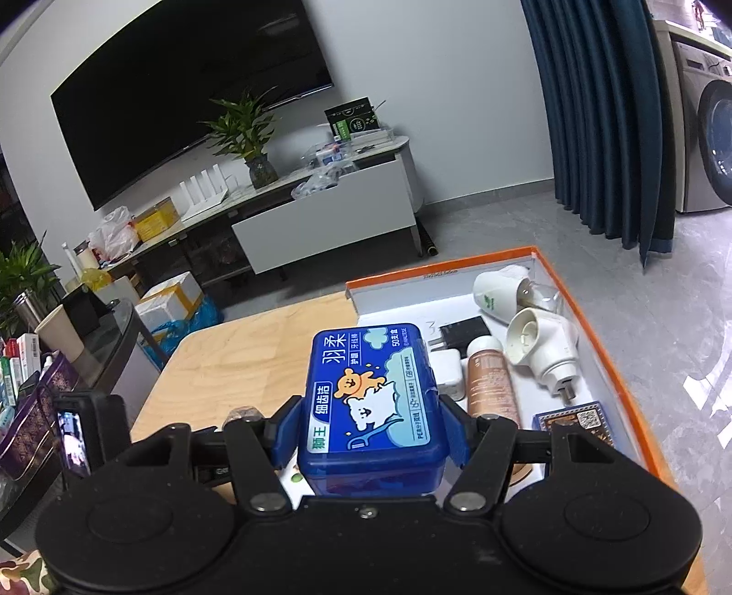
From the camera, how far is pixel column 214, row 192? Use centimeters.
135.6 centimeters
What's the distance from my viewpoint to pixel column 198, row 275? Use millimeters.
1303 millimeters
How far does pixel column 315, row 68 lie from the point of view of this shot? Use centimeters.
107.4 centimeters
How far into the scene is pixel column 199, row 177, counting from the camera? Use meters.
1.315 meters
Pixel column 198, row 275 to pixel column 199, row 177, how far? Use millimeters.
460 millimeters
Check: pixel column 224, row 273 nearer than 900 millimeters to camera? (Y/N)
N
